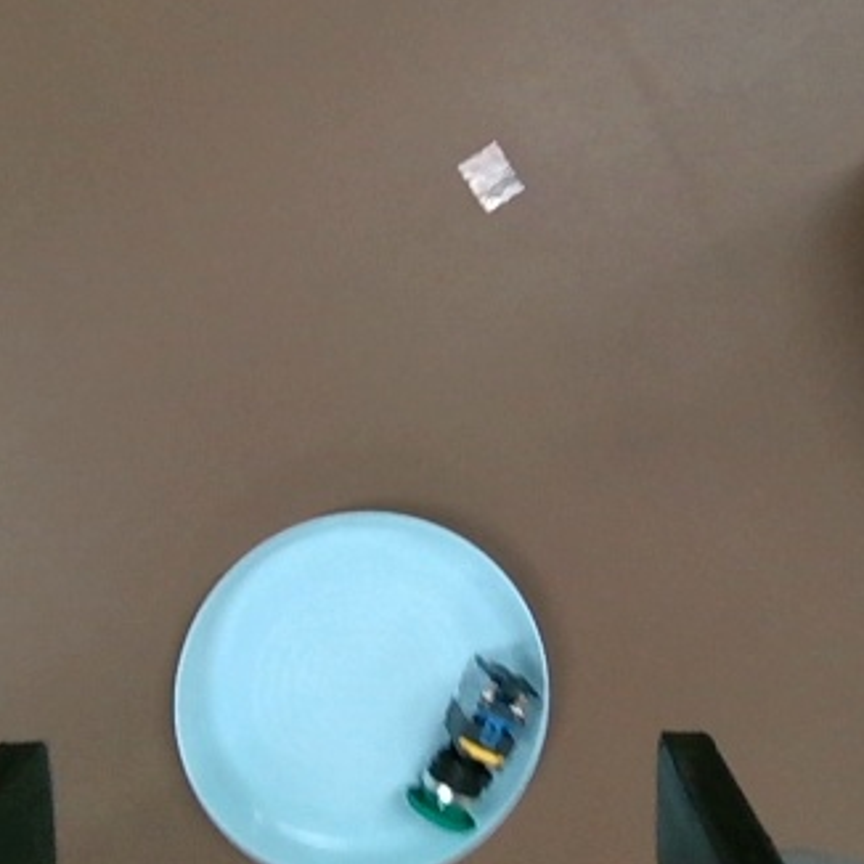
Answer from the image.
[request] Find the tiny scrap. Give the pixel, then the depth in cm. Answer 'absent' if you can't see it.
[reply] 494,178, 53.6 centimetres
[request] The light blue plate seen at 316,677 sideways from the fingers: how far? (Unit: cm)
Answer 'absent' if you can't see it.
[reply] 4.6 to the left
